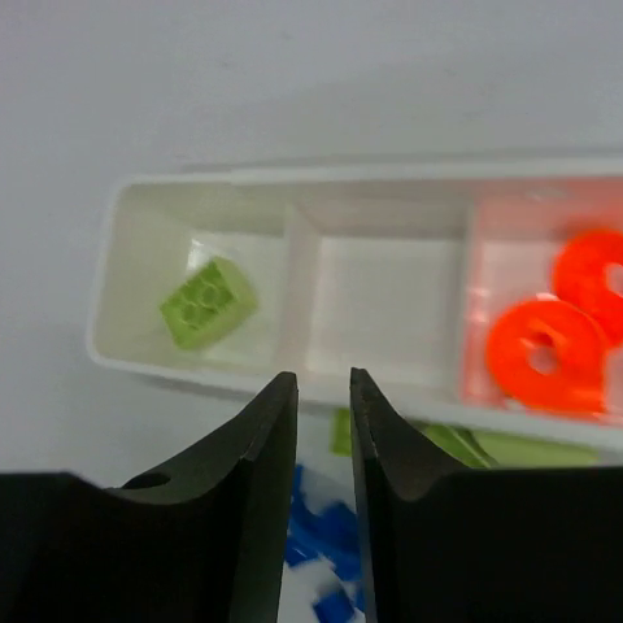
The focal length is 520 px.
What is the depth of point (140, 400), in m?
0.32
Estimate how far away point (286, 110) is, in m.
0.30
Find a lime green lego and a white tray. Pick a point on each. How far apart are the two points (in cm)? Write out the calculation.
Lime green lego: pixel (210, 305), depth ≈ 28.0 cm
White tray: pixel (369, 260), depth ≈ 26.8 cm
Difference across the image ≈ 8.9 cm
Depth difference = 28.0 - 26.8 = 1.2 cm
Total distance = sqrt(difference across the image^2 + depth difference^2) = sqrt(8.9^2 + 1.2^2) = 9.0 cm
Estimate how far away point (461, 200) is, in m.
0.22
